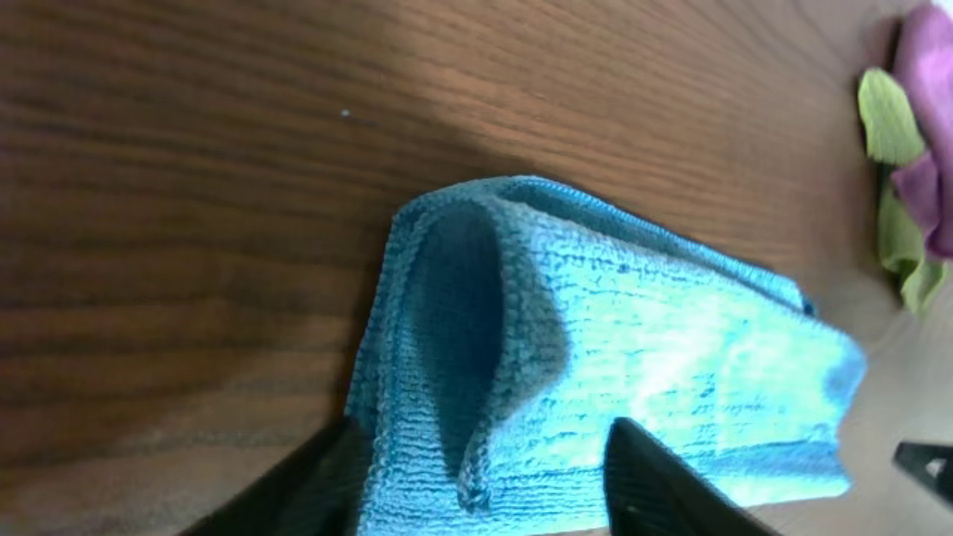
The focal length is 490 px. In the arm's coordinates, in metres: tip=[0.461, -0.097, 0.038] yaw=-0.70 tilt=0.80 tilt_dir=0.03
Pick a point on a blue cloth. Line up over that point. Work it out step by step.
Blue cloth: at (563, 320)
Spot straight below the gripper: (399, 408)
Error right in the image ≈ 0.031 m
Error up in the image ≈ 0.022 m
Image right, in the arm's axes = (cos(yaw), sin(yaw)) = (cos(-0.70), sin(-0.70)) = (0.765, -0.644)
Image up, in the arm's axes = (-sin(yaw), cos(yaw)) = (0.644, 0.765)
Move = error right × image right + error up × image up = 0.031 × (0.765, -0.644) + 0.022 × (0.644, 0.765) = (0.038, -0.003) m
Goal = tip + move = (0.461, -0.097) + (0.038, -0.003) = (0.499, -0.100) m
Length of the move = √(0.038² + (-0.003)²) = 0.038 m
Lined up before moving (within 0.02 m)? 0.038 ≥ 0.02, so no
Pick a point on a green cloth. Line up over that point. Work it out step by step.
Green cloth: at (895, 140)
Spot straight below the gripper: (399, 408)
Error right in the image ≈ 0.421 m
Error up in the image ≈ 0.148 m
Image right, in the arm's axes = (cos(yaw), sin(yaw)) = (cos(-0.70), sin(-0.70)) = (0.765, -0.644)
Image up, in the arm's axes = (-sin(yaw), cos(yaw)) = (0.644, 0.765)
Move = error right × image right + error up × image up = 0.421 × (0.765, -0.644) + 0.148 × (0.644, 0.765) = (0.417, -0.158) m
Goal = tip + move = (0.461, -0.097) + (0.417, -0.158) = (0.878, -0.255) m
Length of the move = √(0.417² + (-0.158)²) = 0.446 m
Lined up before moving (within 0.02 m)? 0.446 ≥ 0.02, so no
